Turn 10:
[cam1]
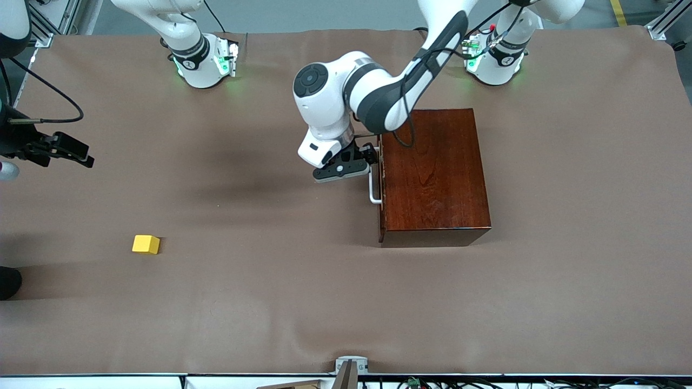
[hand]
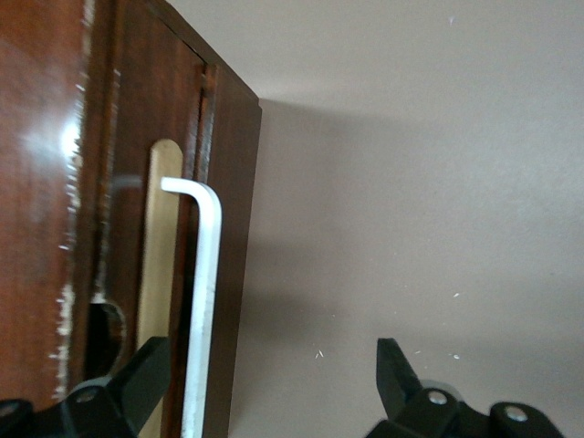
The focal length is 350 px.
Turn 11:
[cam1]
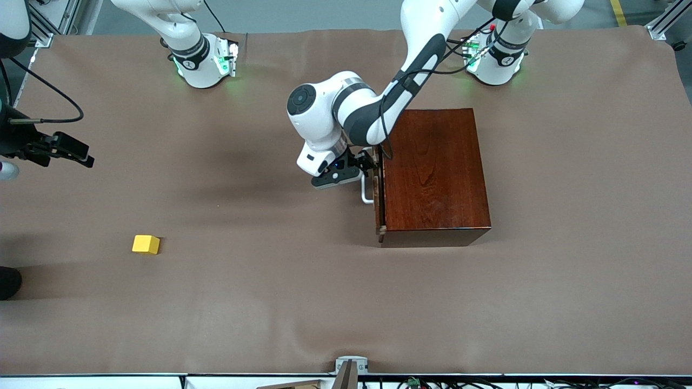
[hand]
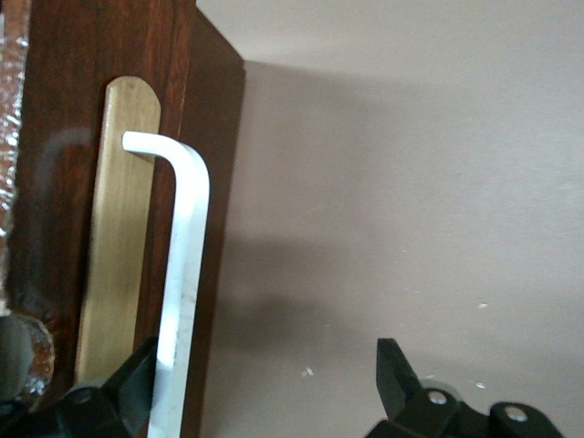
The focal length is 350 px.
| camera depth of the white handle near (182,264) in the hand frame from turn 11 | 12.6 cm |
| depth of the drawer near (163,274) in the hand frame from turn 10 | 19.4 cm |
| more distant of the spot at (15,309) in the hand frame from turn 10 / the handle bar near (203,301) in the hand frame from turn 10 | the handle bar near (203,301) in the hand frame from turn 10 |
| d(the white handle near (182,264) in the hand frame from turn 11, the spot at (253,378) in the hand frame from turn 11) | 19.4 cm |
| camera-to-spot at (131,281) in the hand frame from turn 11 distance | 15.1 cm |
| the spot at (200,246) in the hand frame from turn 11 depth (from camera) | 13.0 cm |
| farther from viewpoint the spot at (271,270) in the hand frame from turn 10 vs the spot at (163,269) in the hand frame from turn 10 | the spot at (271,270) in the hand frame from turn 10 |
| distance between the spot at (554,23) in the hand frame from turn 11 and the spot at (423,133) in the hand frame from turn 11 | 10.4 cm |
